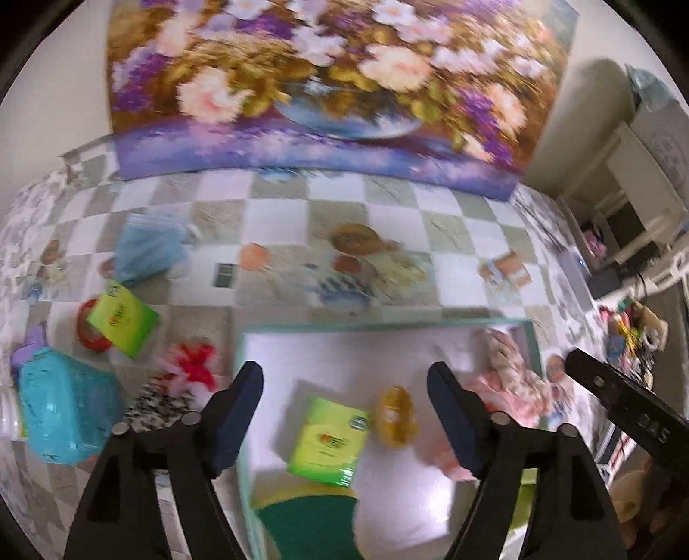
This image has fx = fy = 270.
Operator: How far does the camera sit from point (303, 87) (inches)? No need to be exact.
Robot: The camera is 8 in from point (303, 87).
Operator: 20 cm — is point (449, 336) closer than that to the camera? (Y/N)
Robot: N
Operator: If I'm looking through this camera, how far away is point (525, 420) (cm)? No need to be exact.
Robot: It's about 19 cm away.
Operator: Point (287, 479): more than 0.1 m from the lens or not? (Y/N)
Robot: Y
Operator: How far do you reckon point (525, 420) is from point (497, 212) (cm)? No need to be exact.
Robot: 29 cm or so.
